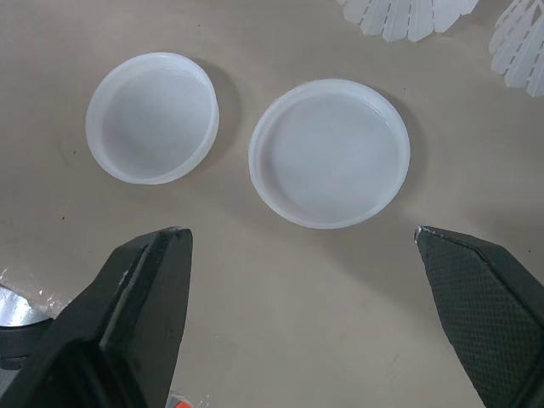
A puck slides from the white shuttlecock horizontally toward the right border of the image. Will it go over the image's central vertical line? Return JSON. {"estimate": "no"}
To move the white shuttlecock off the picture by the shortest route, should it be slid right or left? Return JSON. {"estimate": "right"}
